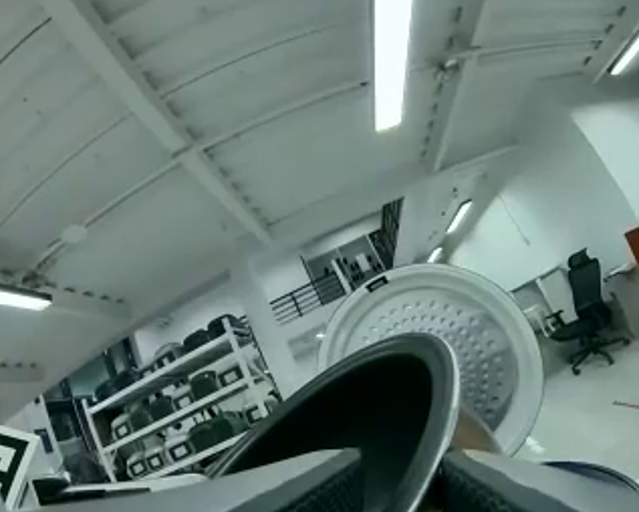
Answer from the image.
> Straight-line distance, the lid seen at (450,315) to point (450,291)? Answer in m.
0.03 meters
> I'm trying to tell which is farther from the camera, point (450,291) or point (146,396).
Point (146,396)
> When you look at this photo, can you tell me which of the two, point (172,412) or the lid seen at (450,315), is positioned farther away from the camera that took it?
Point (172,412)
> What distance separates point (234,345) from the camera? Answer in m.
2.70 meters
